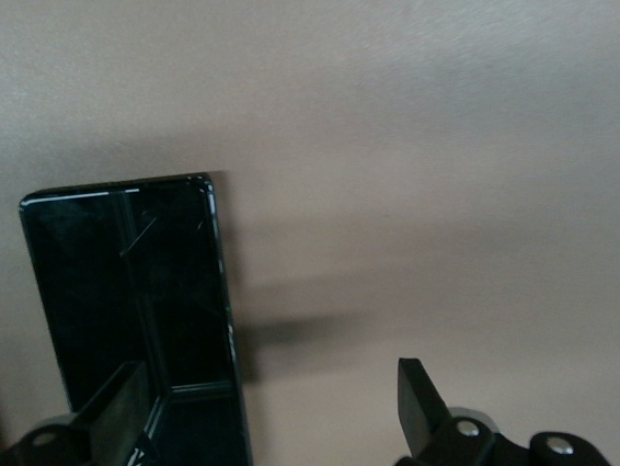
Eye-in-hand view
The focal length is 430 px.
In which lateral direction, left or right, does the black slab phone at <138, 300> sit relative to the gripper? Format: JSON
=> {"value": "left"}
